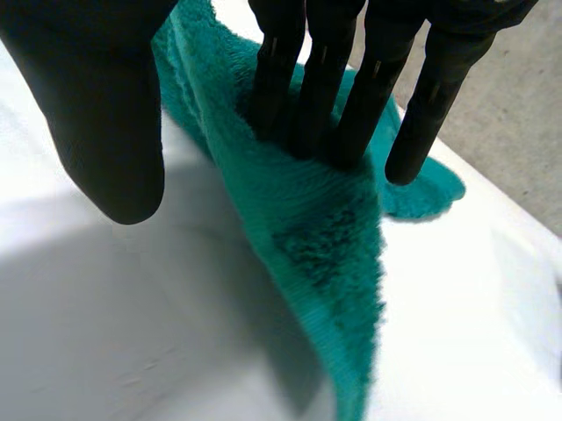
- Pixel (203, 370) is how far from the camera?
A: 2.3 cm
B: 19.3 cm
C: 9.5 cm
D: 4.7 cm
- C
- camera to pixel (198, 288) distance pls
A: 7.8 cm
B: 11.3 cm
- B
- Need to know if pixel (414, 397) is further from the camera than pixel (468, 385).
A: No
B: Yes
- A
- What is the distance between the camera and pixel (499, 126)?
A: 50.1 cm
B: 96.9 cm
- A
